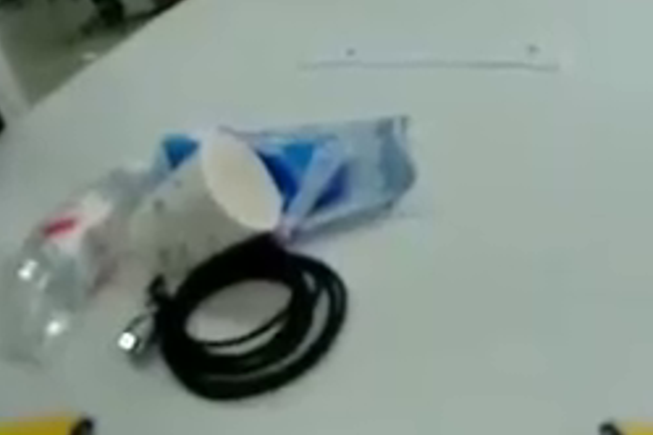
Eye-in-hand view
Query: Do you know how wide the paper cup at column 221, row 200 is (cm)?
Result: About 5.5 centimeters
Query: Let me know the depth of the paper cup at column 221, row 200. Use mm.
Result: About 297 millimeters
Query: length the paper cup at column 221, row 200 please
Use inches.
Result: About 3.6 inches
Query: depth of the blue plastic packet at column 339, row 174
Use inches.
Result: About 15.6 inches
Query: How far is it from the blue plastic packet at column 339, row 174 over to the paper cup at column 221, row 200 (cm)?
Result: About 12.0 centimeters
